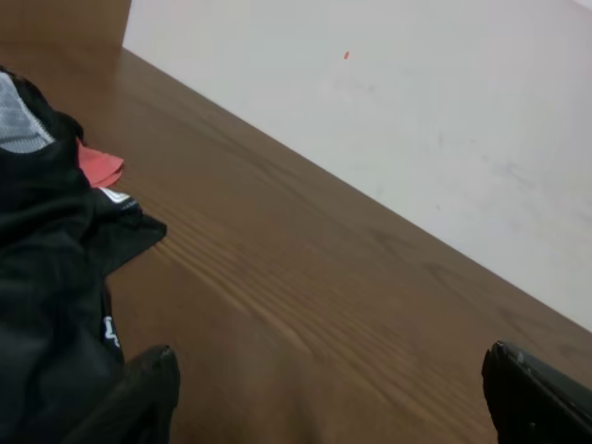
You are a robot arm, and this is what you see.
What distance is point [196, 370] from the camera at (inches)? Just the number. 10.9
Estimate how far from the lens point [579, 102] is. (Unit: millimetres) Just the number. 482
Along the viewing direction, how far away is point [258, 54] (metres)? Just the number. 0.626
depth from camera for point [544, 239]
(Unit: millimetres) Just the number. 552
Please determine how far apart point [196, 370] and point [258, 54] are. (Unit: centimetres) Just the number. 50.1
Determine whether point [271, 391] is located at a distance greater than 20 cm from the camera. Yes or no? yes
